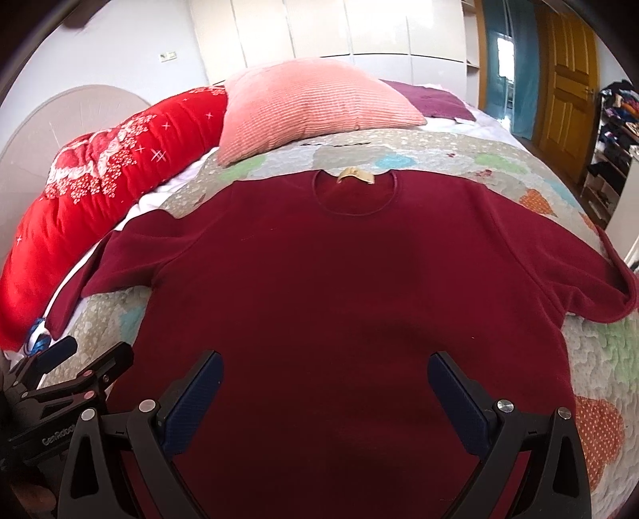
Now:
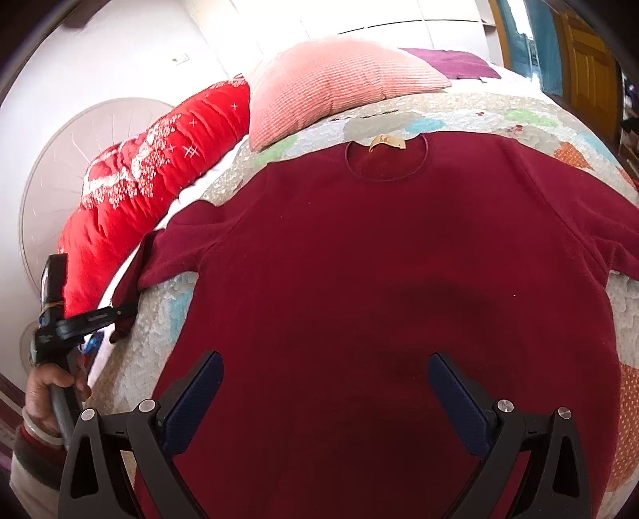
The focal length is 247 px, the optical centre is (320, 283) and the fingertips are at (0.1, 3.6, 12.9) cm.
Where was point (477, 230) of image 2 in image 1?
[438, 272]
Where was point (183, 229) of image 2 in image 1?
[139, 239]
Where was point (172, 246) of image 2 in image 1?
[126, 255]
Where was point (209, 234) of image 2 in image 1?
[167, 248]
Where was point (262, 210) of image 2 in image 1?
[222, 230]
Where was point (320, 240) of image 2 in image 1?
[281, 269]
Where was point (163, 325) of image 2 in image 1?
[113, 339]
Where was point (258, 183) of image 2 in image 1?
[222, 200]
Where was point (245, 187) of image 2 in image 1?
[208, 202]
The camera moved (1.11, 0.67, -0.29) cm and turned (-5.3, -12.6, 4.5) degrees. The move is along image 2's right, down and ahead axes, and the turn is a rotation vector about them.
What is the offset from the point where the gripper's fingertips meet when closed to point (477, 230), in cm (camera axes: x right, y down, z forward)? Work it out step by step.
Same point in image 1: (438, 272)
Lens distortion: too large to triangulate
Depth by eye ~ 15.2 cm
Right of the camera ~ 11.5 cm
Down from the camera ~ -3.9 cm
Offset = (right, down, depth) - fingertips = (11.5, -3.9, 15.2) - (0.1, 3.6, 12.9) = (11.4, -7.5, 2.3) cm
Would closing now pinch that exact spot? no
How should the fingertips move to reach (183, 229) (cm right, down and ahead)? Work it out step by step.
Same point in image 1: (139, 239)
Lens distortion: too large to triangulate
Depth by eye ~ 27.9 cm
Right of the camera ~ -17.8 cm
Down from the camera ~ -7.0 cm
Offset = (right, down, depth) - fingertips = (-17.8, -7.0, 27.9) - (0.1, 3.6, 12.9) = (-17.9, -10.6, 15.0) cm
Would closing now pinch that exact spot? no
